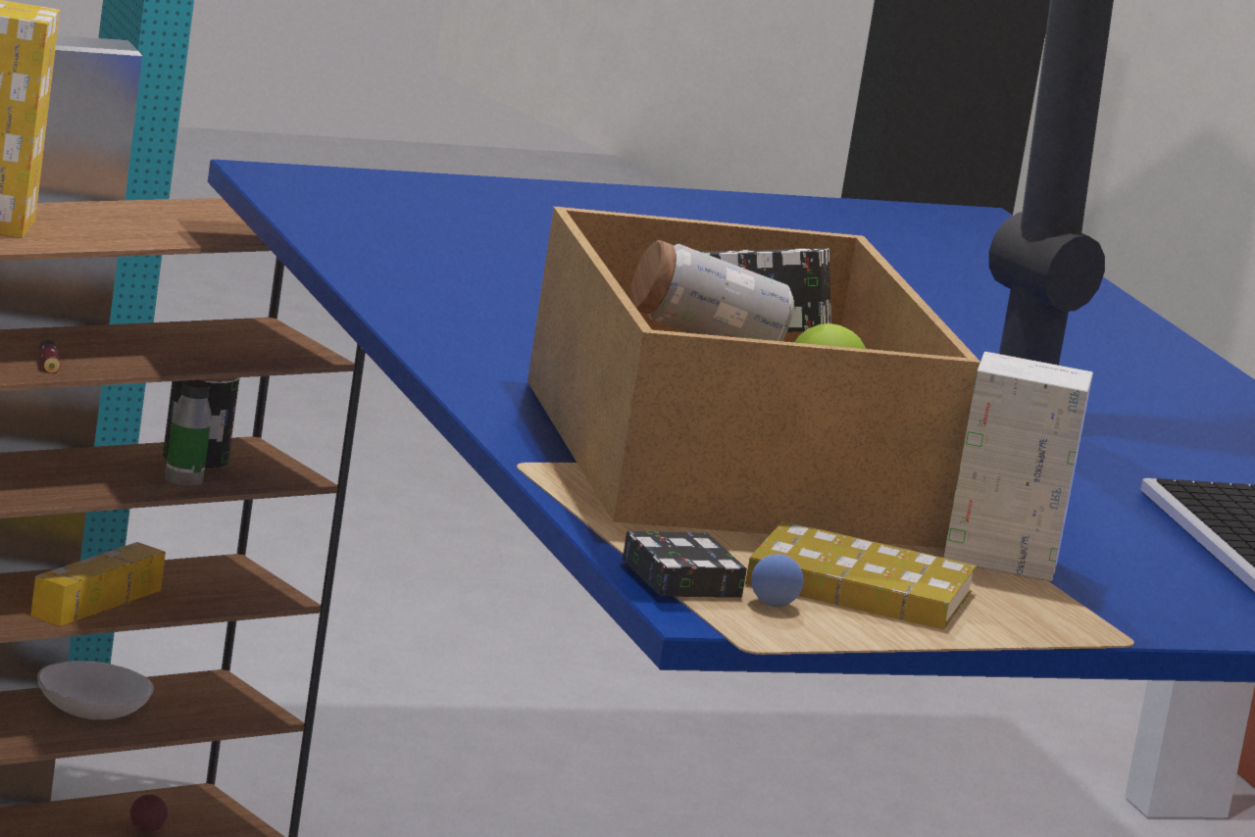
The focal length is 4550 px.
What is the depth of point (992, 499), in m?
3.90
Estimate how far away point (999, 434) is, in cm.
388.3
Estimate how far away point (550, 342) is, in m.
4.17
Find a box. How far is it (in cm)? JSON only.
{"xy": [1018, 466], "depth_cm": 388.7}
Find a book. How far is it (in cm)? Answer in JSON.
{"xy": [871, 574], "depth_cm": 377.7}
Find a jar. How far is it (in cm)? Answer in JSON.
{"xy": [709, 295], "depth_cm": 400.7}
